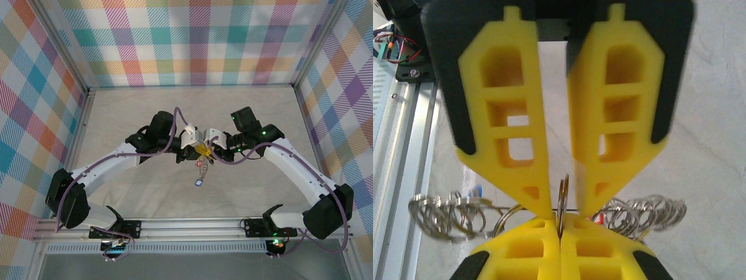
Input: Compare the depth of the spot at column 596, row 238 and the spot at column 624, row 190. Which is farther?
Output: Farther: the spot at column 624, row 190
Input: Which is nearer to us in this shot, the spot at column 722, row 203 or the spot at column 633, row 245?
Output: The spot at column 633, row 245 is nearer the lens.
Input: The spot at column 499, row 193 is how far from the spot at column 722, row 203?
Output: The distance is about 29.9 centimetres.
